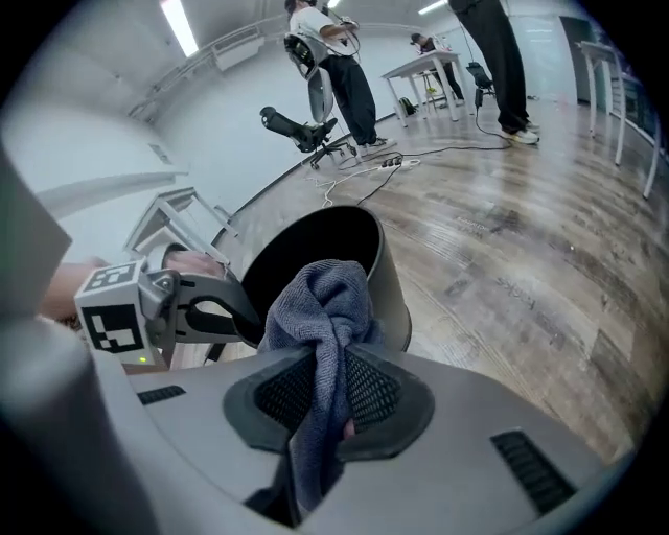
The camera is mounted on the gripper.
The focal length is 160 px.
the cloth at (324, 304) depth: 10.5 cm
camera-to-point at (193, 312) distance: 15.6 cm
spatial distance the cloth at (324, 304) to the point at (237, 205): 371.0 cm
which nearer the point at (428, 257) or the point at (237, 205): the point at (428, 257)
